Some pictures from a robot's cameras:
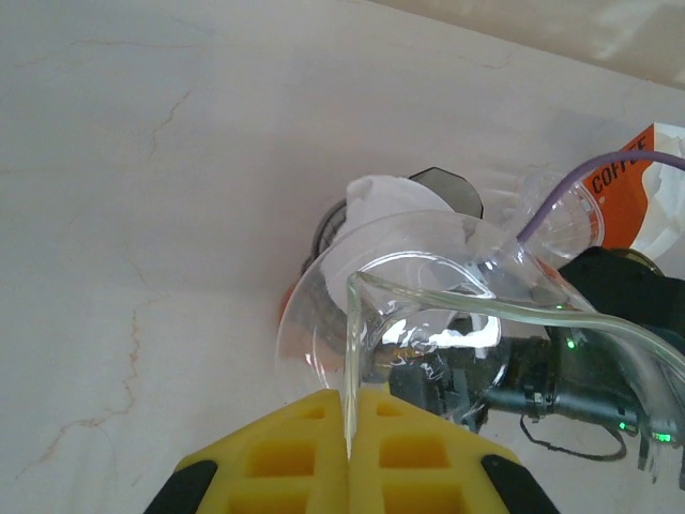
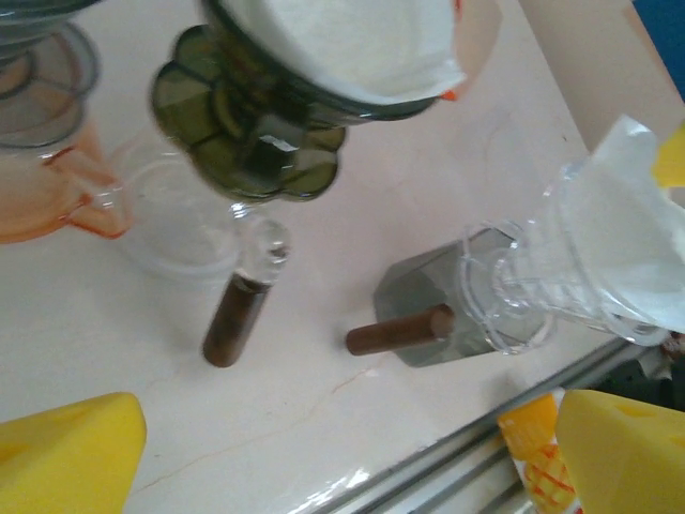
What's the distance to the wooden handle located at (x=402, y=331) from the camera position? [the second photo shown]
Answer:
~259 millimetres.
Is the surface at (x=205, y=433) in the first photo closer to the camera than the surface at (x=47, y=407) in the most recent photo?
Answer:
No.
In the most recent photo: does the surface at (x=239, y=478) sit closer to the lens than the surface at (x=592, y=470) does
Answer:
No.
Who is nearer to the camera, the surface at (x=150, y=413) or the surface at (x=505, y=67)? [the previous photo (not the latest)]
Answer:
The surface at (x=150, y=413).
